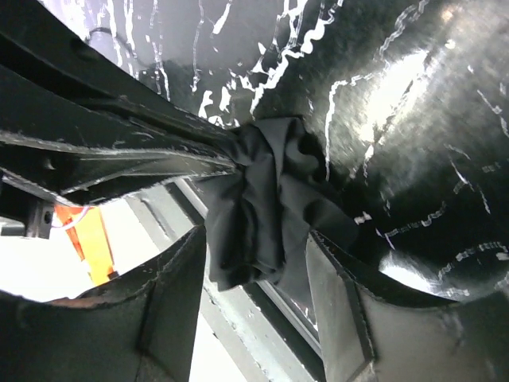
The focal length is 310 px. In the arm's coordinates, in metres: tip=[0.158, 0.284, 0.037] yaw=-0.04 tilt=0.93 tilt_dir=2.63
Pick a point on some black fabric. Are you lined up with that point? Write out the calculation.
Black fabric: pixel (266, 206)
Spot straight below the gripper: (279, 222)
Gap right in the image ≈ -0.007 m
Gap up in the image ≈ 0.007 m
Image right, in the arm's axes = (cos(yaw), sin(yaw)) = (cos(-0.04), sin(-0.04)) = (0.999, -0.040)
Image up, in the arm's axes = (-sin(yaw), cos(yaw)) = (0.040, 0.999)
Move = gap right · image right + gap up · image up = -0.007 · (0.999, -0.040) + 0.007 · (0.040, 0.999) = (-0.007, 0.007) m
Target = tip + move = (0.158, 0.284) + (-0.007, 0.007) = (0.151, 0.291) m
Distance to move = √((-0.007)² + 0.007²) = 0.010 m
Lined up (within 0.02 m)? 0.010 < 0.02, so yes
